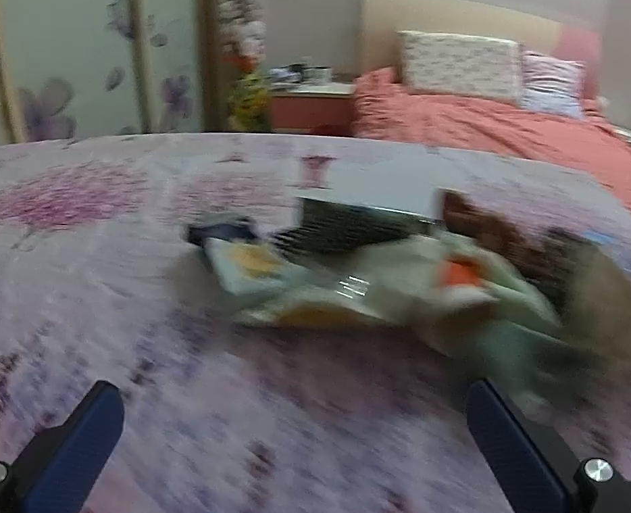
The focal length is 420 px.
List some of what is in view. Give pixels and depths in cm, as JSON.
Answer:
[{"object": "crumpled wrapper", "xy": [273, 277], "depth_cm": 26.3}, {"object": "lavender-print cloth", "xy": [43, 263], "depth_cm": 30.5}]

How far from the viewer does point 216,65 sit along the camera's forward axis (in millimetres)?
2125

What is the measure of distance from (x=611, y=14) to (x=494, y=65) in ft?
3.447

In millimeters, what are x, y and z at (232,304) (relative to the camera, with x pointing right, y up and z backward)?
(-50, -29, -250)

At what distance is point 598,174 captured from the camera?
1291mm

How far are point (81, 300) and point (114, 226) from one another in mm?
109

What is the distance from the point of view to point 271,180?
0.441 m

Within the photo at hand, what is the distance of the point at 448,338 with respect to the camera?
221 mm

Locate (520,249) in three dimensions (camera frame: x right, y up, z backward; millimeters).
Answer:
(151, 6, -280)

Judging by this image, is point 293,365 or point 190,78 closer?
point 293,365

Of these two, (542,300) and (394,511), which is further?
(542,300)

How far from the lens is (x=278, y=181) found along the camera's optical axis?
0.441 metres

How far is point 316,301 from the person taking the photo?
23.2cm

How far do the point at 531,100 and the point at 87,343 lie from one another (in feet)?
7.513

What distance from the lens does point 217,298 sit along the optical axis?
0.281m

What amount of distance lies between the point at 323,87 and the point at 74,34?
1.322 meters

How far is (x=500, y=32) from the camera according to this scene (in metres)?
1.905

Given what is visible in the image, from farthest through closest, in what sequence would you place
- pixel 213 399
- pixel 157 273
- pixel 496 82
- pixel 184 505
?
pixel 496 82 > pixel 157 273 > pixel 213 399 > pixel 184 505
